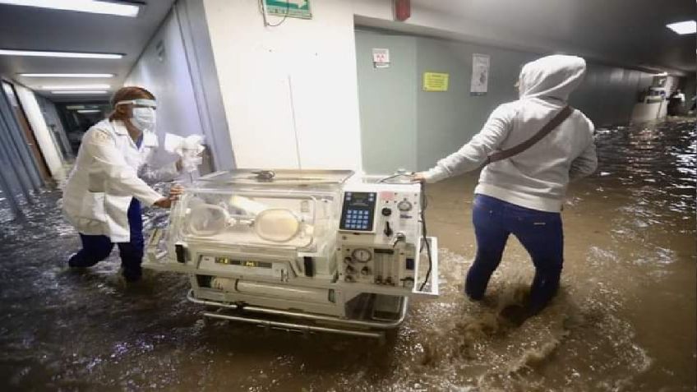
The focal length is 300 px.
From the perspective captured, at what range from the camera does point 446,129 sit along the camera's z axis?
4664 mm

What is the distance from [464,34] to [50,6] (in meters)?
4.37

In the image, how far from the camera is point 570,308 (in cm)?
176

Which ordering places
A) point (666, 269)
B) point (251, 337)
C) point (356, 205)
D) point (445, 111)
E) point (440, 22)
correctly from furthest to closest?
point (445, 111) > point (440, 22) > point (666, 269) > point (251, 337) > point (356, 205)

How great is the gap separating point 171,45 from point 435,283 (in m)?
3.45

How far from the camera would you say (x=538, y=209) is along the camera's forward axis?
1.37m

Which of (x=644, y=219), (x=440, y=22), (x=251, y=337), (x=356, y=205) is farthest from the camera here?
(x=440, y=22)

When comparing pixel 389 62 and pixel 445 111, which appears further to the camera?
pixel 445 111

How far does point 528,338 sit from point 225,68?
275cm

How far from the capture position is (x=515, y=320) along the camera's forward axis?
1.72m

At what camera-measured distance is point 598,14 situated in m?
4.05

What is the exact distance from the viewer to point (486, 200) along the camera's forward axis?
1515 mm

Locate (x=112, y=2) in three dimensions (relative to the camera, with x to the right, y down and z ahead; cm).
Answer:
(-196, -160, 246)

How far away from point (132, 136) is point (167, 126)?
2.97m

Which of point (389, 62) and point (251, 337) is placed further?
point (389, 62)

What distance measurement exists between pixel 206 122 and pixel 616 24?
610 centimetres

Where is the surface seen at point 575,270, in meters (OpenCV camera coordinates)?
(1.66, 0.54, 2.16)

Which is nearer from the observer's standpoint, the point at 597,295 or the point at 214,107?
the point at 597,295

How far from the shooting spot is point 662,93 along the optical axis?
13172mm

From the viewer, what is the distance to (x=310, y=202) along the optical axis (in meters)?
1.58

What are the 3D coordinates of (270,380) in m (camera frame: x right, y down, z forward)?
(-0.38, 0.90, 1.44)

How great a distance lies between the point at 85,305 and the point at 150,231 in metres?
1.37

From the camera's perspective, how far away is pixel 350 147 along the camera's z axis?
126 inches
